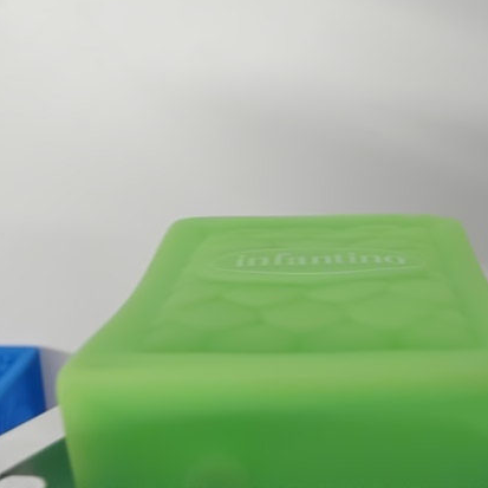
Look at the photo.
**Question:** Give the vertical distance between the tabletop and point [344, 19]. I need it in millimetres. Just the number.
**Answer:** 0

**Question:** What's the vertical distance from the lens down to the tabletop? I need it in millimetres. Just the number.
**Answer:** 249

